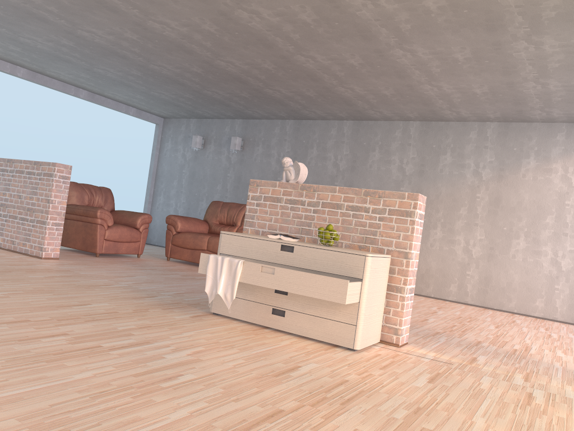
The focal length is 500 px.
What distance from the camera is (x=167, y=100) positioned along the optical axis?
808 centimetres

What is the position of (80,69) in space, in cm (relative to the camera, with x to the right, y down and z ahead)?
(-285, -201, 688)

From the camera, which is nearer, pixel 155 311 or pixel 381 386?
pixel 381 386

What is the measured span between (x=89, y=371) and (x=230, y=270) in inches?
52.7

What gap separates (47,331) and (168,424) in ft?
4.10

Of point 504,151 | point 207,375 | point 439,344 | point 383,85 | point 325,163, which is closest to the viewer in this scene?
point 207,375

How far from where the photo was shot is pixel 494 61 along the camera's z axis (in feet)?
15.0

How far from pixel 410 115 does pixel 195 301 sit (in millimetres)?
4296

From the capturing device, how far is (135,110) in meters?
9.09

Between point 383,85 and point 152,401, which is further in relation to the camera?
point 383,85

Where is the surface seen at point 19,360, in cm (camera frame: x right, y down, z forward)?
(-112, 61, 209)

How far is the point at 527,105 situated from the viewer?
5.73m

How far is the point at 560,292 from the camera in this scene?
6109 mm

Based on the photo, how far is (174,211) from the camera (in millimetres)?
9363

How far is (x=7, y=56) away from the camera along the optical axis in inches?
265

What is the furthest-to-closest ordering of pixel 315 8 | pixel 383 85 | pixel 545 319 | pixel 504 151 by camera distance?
1. pixel 504 151
2. pixel 545 319
3. pixel 383 85
4. pixel 315 8

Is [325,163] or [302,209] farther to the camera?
[325,163]

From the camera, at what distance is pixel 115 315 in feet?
10.4

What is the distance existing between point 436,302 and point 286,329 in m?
3.72

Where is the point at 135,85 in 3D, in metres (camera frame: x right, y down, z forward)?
(-2.24, -1.92, 7.36)

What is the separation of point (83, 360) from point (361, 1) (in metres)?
3.11

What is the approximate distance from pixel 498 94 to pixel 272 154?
3.90 m

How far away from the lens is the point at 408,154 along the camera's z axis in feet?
23.7
